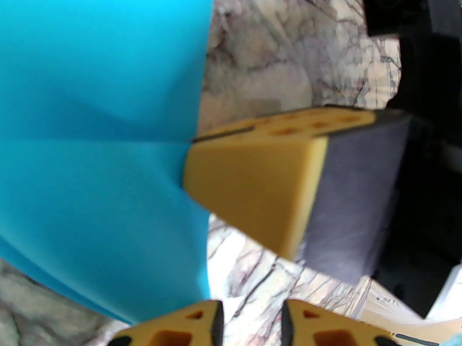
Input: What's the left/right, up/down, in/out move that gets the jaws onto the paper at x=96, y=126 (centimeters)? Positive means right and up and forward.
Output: -3.6, 6.1, 0.6
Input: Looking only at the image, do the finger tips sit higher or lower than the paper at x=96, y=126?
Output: lower
